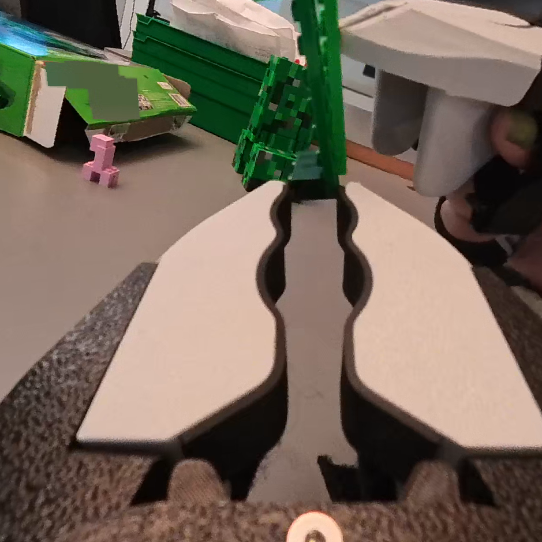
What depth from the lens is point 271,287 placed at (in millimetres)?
102

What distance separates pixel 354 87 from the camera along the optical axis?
3.699 meters

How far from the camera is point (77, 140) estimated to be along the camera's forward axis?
0.478m

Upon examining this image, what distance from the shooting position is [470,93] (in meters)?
0.123

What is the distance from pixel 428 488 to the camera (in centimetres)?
6.0

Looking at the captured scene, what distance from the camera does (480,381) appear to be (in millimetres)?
71

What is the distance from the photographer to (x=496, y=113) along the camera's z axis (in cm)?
13.6

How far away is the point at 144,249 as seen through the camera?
1.075 feet
